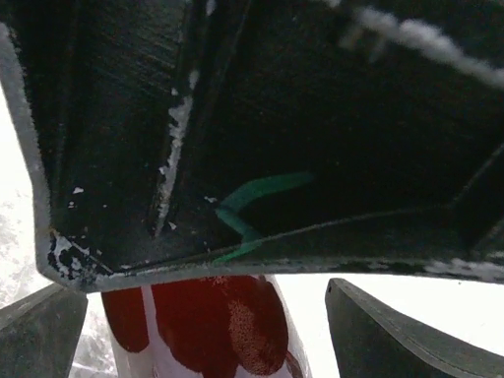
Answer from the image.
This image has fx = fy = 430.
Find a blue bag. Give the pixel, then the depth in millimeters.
This photo doesn't show any blue bag.

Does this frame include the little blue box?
no

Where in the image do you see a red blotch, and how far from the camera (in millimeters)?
(218, 373), 104 millimeters

